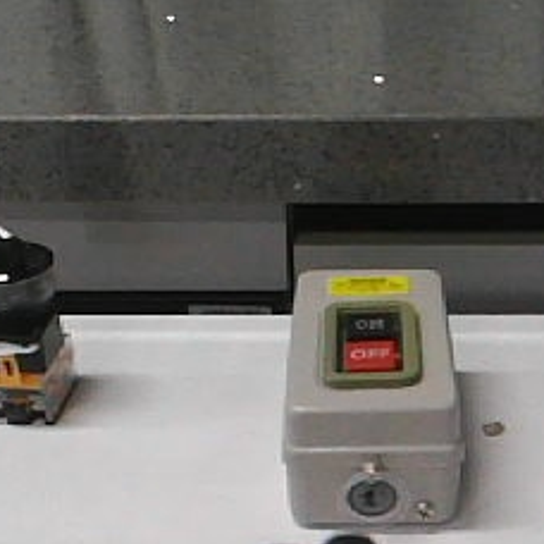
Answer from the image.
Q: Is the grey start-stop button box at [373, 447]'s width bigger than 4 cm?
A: Yes
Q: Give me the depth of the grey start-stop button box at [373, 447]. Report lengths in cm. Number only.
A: 37.6
